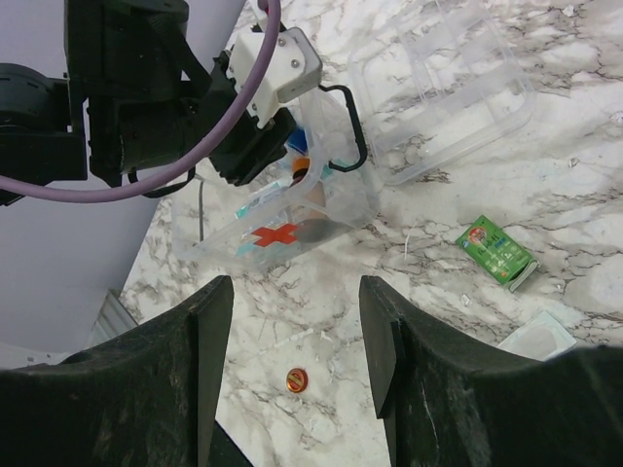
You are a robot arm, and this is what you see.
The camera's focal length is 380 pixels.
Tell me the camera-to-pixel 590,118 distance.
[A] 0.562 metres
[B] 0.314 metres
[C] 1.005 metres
B
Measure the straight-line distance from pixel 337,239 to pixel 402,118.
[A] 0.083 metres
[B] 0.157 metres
B
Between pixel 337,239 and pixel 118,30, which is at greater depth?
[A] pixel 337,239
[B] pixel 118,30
A
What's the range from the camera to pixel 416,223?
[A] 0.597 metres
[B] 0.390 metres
B
